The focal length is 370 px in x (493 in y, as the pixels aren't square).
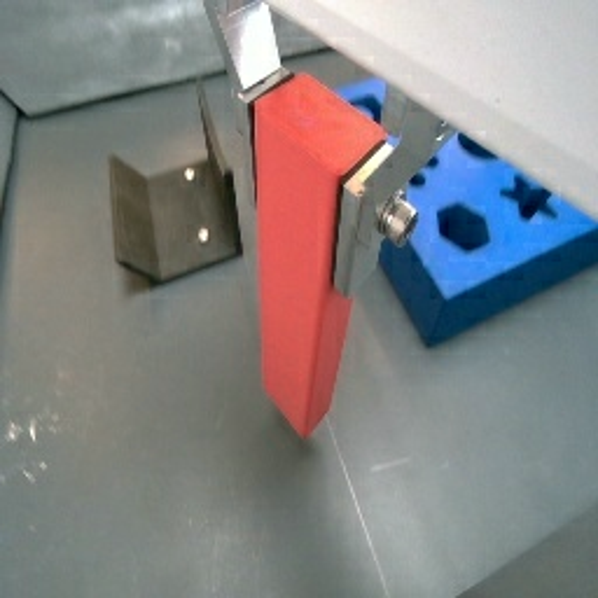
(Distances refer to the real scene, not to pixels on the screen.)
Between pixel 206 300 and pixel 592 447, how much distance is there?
308 millimetres

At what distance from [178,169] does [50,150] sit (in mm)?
175

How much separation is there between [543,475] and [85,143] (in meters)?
0.526

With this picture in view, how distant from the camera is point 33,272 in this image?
34.5 centimetres

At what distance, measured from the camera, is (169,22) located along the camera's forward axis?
1.622 ft

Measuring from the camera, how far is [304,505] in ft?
0.794

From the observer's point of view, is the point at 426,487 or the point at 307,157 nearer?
the point at 307,157

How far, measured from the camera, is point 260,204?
14.3 cm

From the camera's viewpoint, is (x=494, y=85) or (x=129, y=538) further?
(x=129, y=538)

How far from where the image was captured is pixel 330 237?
4.92 inches

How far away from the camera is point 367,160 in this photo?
114 mm

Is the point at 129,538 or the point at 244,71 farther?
the point at 129,538

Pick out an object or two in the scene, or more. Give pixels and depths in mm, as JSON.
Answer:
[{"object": "red block", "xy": [304, 258], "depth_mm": 139}]

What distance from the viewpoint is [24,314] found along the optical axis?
1.054 feet

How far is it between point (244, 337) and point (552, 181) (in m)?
0.260

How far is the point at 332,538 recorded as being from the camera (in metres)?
0.232

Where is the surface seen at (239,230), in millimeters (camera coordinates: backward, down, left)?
(-332, -47, 48)

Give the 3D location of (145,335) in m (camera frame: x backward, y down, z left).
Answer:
(-0.309, 0.023, 0.124)
